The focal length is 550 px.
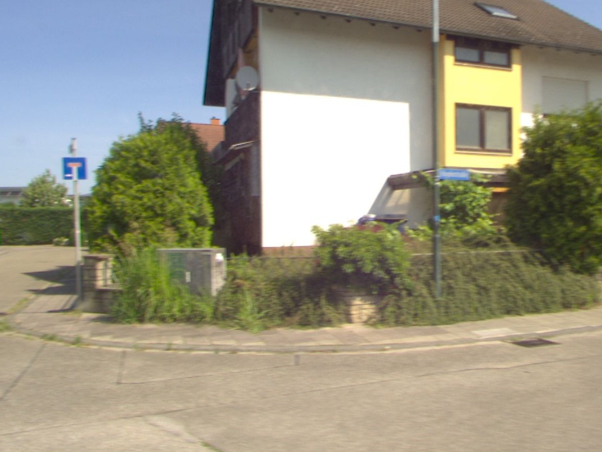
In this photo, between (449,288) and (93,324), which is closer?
(449,288)

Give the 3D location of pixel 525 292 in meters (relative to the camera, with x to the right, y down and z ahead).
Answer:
(3.64, 1.04, 8.59)

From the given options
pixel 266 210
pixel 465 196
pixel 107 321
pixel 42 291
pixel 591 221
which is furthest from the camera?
pixel 42 291

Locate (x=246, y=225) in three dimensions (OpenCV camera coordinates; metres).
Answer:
(-1.55, -0.01, 16.39)

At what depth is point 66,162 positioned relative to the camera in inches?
418

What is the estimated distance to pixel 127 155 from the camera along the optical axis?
14.5 m

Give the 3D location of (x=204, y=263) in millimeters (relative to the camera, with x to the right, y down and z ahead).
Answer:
(-1501, 564, 8883)

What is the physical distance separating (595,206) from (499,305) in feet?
7.76

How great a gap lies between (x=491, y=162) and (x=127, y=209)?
10133mm

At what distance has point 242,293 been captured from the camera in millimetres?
8730

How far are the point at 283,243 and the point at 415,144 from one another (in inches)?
192

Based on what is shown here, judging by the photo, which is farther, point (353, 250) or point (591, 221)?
point (591, 221)

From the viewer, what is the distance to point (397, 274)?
7927 millimetres

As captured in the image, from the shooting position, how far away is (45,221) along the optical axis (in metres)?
66.9

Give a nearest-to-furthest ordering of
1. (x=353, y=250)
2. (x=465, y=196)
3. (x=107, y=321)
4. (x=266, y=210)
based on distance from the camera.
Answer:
1. (x=353, y=250)
2. (x=107, y=321)
3. (x=465, y=196)
4. (x=266, y=210)

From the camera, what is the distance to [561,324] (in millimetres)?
7754

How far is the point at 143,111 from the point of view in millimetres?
21856

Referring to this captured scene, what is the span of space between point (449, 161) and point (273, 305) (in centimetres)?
902

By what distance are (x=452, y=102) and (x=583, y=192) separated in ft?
24.3

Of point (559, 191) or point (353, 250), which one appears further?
point (559, 191)

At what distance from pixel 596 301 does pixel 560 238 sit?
51.3 inches

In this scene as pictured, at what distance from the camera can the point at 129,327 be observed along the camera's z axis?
8.66m

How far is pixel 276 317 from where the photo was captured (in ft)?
26.9
